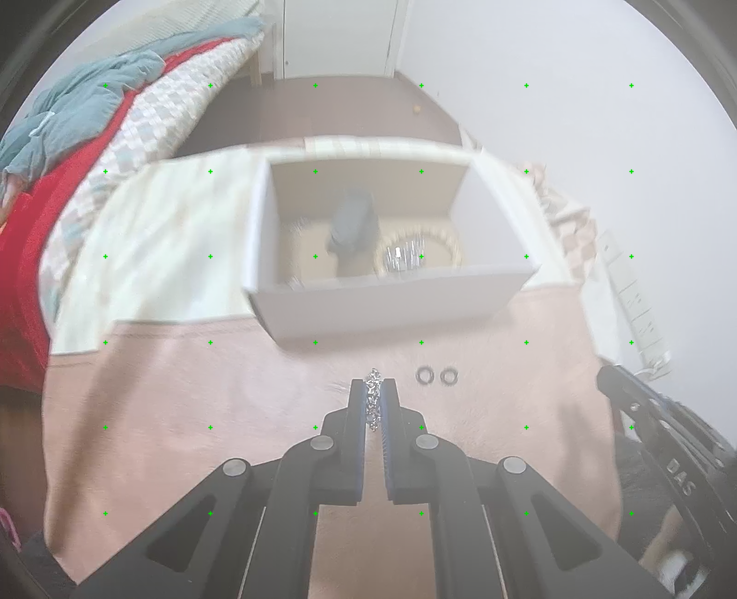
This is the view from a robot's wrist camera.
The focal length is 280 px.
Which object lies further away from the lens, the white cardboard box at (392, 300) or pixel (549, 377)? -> pixel (549, 377)
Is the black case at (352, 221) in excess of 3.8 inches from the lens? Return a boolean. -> true
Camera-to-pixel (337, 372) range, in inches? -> 7.4
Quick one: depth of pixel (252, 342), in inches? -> 7.4
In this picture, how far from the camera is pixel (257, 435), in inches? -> 6.3
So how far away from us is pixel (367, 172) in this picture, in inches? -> 8.2
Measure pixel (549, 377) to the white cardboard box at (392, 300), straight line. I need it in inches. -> 6.3
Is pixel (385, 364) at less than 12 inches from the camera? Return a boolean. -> true
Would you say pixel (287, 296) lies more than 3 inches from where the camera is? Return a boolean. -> true
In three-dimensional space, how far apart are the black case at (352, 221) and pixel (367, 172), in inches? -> 2.3
